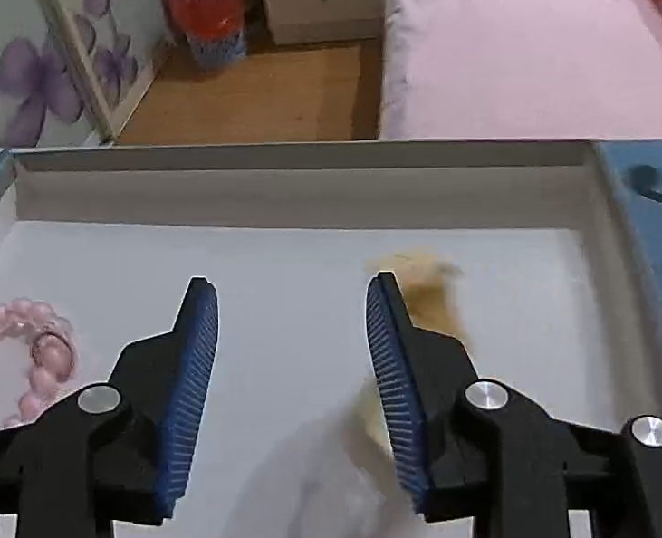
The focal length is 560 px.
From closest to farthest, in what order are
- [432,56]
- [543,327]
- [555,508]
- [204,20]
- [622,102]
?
[555,508], [543,327], [622,102], [432,56], [204,20]

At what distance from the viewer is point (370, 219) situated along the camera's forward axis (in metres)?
0.267

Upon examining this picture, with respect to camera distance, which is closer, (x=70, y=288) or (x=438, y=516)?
(x=438, y=516)

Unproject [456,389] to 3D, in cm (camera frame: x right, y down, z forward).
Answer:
(2.0, 2.0, 8.7)

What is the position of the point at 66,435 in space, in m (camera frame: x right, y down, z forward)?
(-0.036, 0.025, 0.070)

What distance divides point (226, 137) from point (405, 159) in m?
1.416

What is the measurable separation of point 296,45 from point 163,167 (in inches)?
69.06

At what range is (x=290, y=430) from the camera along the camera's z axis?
20.7cm

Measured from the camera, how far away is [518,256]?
243 millimetres

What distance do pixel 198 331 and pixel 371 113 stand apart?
1.543 metres

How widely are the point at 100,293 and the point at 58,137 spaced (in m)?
1.378

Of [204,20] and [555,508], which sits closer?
[555,508]

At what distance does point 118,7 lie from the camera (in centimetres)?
160.0

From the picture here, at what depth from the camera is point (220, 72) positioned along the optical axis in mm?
1838

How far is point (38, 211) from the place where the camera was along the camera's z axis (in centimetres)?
30.2

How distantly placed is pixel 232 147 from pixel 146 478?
8.79 inches

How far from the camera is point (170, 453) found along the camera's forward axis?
0.075 m

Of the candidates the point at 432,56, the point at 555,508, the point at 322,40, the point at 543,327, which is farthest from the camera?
the point at 322,40

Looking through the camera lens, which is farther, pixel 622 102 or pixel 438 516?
pixel 622 102

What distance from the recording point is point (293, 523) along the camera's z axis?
7.16 inches

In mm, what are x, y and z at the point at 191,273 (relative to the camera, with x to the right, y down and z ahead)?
(-66, 3, 263)

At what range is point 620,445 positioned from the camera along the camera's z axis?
0.238 ft

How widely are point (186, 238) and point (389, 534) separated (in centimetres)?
17.5
